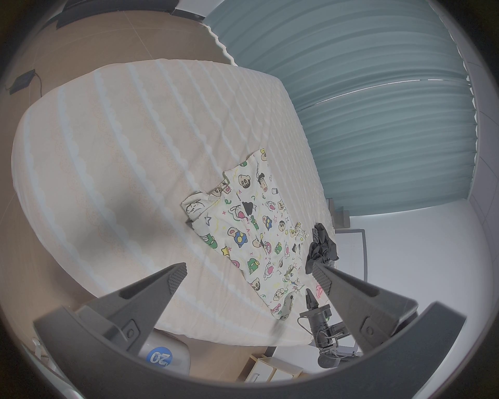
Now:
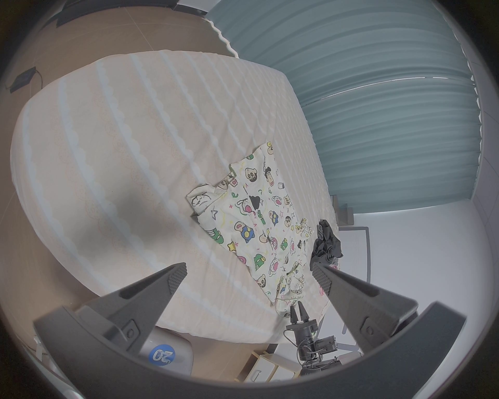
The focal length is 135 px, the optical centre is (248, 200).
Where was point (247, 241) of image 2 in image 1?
[240, 245]
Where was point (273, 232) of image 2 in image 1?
[266, 236]
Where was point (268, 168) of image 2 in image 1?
[262, 174]
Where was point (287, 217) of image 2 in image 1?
[281, 222]
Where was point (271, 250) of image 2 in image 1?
[265, 254]
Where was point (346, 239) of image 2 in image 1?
[342, 242]
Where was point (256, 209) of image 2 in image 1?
[249, 214]
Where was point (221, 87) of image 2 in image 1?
[215, 95]
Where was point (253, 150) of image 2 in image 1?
[247, 157]
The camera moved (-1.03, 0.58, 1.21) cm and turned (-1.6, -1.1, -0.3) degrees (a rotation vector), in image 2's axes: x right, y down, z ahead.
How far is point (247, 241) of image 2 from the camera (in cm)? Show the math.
Match in image 1: (240, 245)
Lens distortion: small
Without the rotation = (240, 245) rotated by (1.6, 1.1, 0.3) degrees = (242, 241)
Disparity in x = 242 − 247 = -5 px, too small to triangulate
Depth ≈ 27.9 cm
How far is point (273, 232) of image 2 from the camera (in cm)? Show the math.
Match in image 1: (266, 236)
Lens distortion: small
Without the rotation = (266, 236) rotated by (1.6, 1.1, 0.3) degrees = (268, 232)
Disparity in x = 268 − 273 = -5 px, too small to triangulate
Depth ≈ 41.6 cm
